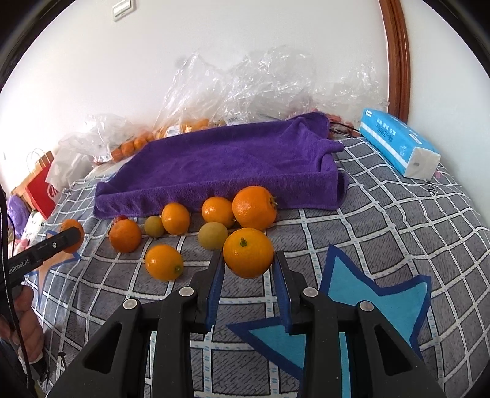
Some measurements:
Does nudging the small orange at (247, 249) on its left side, as the camera sees it, move it farther or closer, relative to the blue tissue pack at (395, 140)?
closer
Scanning the picture left to right like English text, which would you reach first, the small orange at (247, 249) or the blue star at (351, 289)?
the small orange
Could the gripper sweep through the whole left half of the photo and hit the blue tissue pack at (395, 140)?
no
Would the right arm have the shorter reach to the blue star at (351, 289), if arms stood at the photo's left and right edges?
yes
Suppose a laser rangefinder on the camera measures both. Which reflection returns later, the blue star at (351, 289) or the blue tissue pack at (395, 140)?
the blue tissue pack
